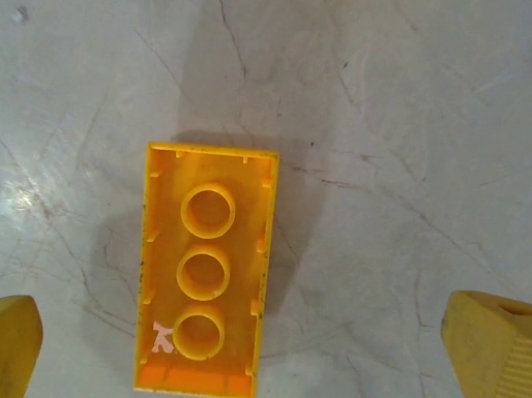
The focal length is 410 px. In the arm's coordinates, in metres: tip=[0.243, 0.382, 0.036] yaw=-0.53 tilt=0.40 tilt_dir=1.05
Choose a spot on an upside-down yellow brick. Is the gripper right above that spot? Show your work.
Upside-down yellow brick: at (206, 275)
Going straight down, the gripper lands at: (240, 301)
Gap right in the picture: about -0.009 m
Gap up in the picture: about 0.007 m
Picture right, in the arm's axes = (cos(yaw), sin(yaw)) = (cos(-0.53), sin(-0.53)) = (0.863, -0.506)
Picture up, in the arm's axes = (-sin(yaw), cos(yaw)) = (0.506, 0.863)
Move = gap right * picture right + gap up * picture up = -0.009 * (0.863, -0.506) + 0.007 * (0.506, 0.863) = (-0.004, 0.011) m
Goal = tip + move = (0.243, 0.382) + (-0.004, 0.011) = (0.239, 0.393) m
Distance to move = sqrt((-0.004)^2 + 0.011^2) = 0.012 m
Lined up (within 0.02 m)? 0.012 < 0.02, so yes
